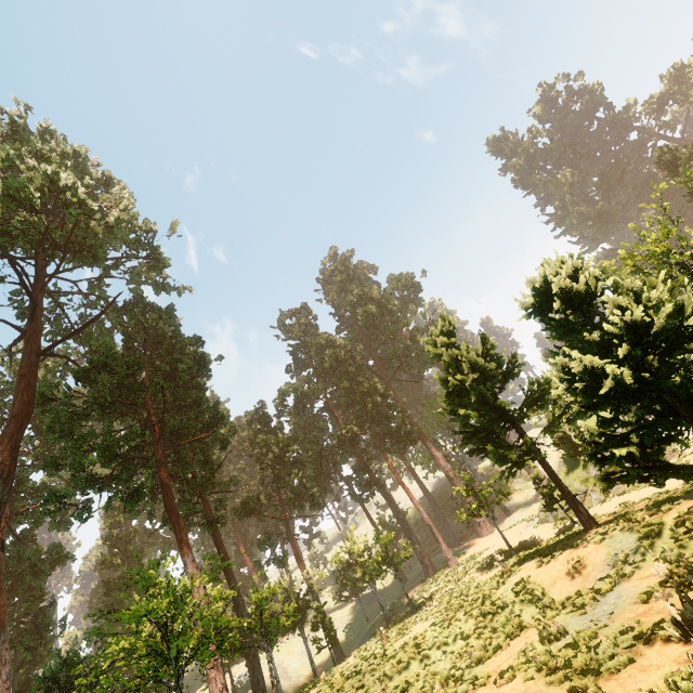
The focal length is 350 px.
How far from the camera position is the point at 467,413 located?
15.0m

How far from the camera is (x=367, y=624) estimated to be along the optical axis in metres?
34.3

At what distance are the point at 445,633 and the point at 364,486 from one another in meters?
23.4

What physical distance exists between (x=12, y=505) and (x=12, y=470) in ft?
87.7

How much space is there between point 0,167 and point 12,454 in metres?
16.7

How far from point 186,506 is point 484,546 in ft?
81.8

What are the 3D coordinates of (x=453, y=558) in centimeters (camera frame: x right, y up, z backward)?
(919, -1823, -2984)

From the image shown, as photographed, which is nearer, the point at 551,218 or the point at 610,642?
the point at 610,642

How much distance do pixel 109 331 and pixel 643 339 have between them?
41.7 m

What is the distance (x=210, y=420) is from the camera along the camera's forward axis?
24.3 metres

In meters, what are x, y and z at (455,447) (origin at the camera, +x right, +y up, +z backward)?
(5.36, -4.99, -17.08)

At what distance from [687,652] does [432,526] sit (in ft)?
92.9

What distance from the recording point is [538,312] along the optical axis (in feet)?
22.5

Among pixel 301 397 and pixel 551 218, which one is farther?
pixel 551 218

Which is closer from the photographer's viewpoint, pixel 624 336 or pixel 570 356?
pixel 624 336

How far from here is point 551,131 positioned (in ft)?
258

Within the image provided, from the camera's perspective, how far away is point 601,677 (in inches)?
232

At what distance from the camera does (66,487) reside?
1359 inches

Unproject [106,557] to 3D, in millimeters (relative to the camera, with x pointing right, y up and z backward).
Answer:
(-28228, -24787, -40781)

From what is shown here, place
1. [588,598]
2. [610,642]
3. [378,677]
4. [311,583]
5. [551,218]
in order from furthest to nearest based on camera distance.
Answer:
[551,218] → [311,583] → [378,677] → [588,598] → [610,642]

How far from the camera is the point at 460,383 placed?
54.6 feet

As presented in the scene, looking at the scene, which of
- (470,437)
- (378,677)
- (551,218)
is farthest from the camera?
(551,218)

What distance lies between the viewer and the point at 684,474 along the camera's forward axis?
4.98m
